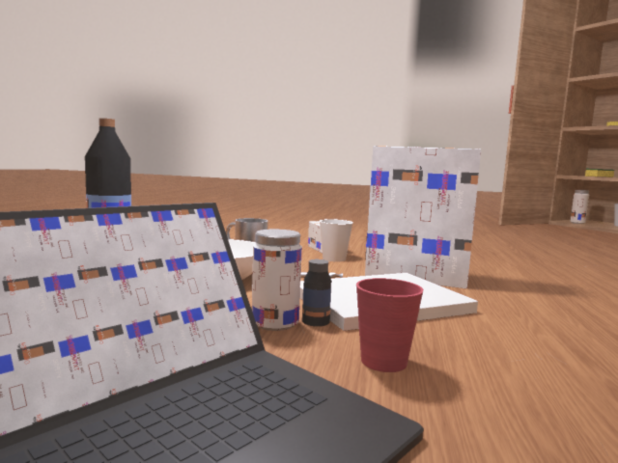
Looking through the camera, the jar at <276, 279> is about 61.0 centimetres away.
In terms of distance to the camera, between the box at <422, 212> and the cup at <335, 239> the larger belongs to the cup.
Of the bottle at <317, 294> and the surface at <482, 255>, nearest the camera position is the bottle at <317, 294>.
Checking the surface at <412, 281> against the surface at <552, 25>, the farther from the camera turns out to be the surface at <552, 25>.
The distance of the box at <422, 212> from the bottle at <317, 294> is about 36.1 centimetres.
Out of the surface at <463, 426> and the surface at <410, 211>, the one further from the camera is the surface at <410, 211>.
